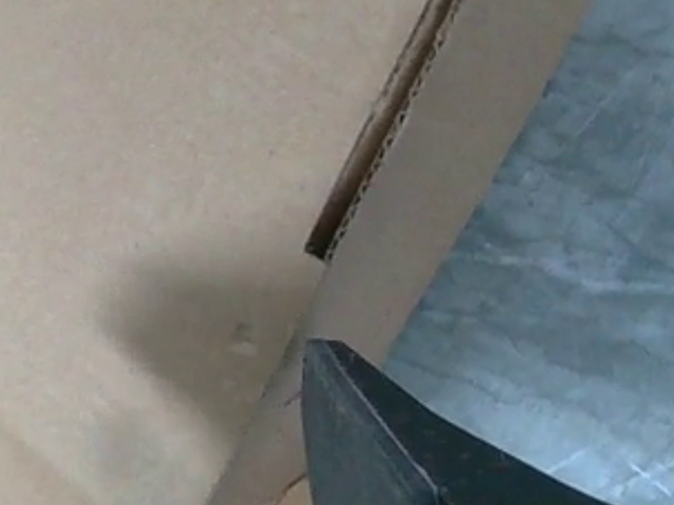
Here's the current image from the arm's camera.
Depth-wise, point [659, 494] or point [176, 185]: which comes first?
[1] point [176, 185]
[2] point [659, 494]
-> 1
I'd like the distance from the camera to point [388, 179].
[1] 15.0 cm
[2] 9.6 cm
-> 1
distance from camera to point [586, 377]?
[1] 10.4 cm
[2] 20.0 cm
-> 2
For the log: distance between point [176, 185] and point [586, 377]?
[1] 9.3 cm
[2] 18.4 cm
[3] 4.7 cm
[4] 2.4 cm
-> 1
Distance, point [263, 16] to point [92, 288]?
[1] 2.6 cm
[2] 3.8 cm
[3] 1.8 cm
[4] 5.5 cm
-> 4
